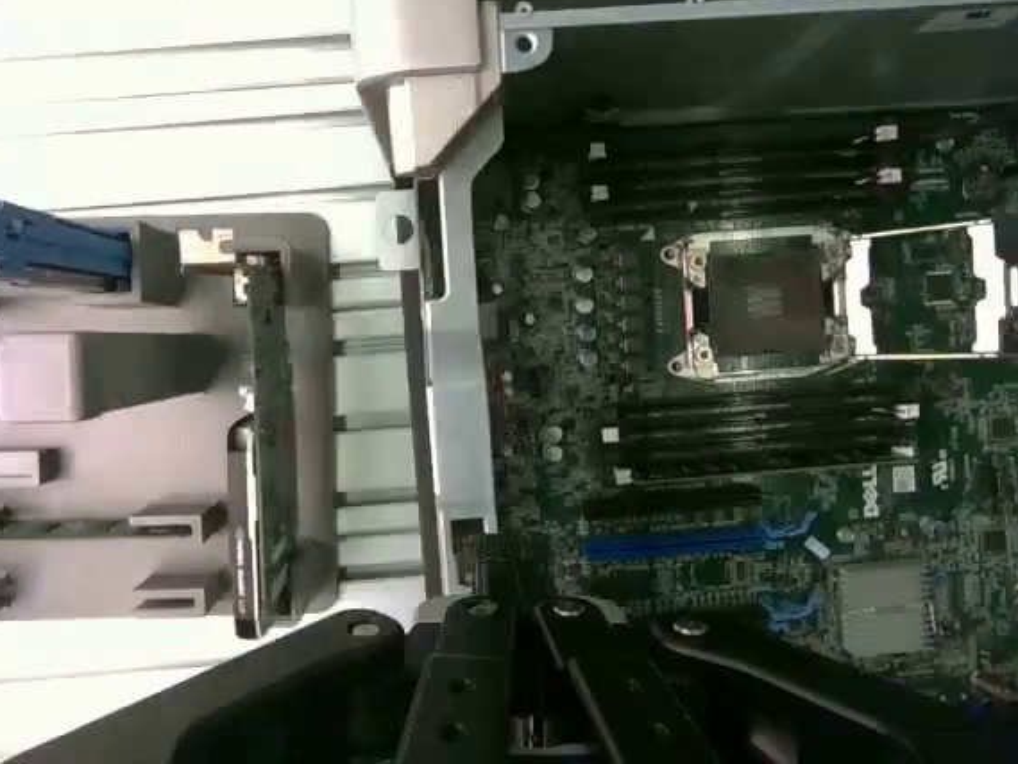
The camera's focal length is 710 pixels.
Question: How far should the jaws open to grab the CPU socket located at (764,290)? Reply in plain English.
Answer: Roughly 3.2 inches.

Question: what is distance of the CPU socket located at (764,290) to the camera
Reply in plain English.
Answer: Looks like 13.9 inches.

Question: Checking: how far is the motherboard from my camera right now? Reply in plain English.
Answer: Looks like 13.9 inches.

Question: The CPU socket located at (764,290) from the motherboard located at (764,344), distance? Reply in plain English.
Answer: Estimated: 1.1 inches.

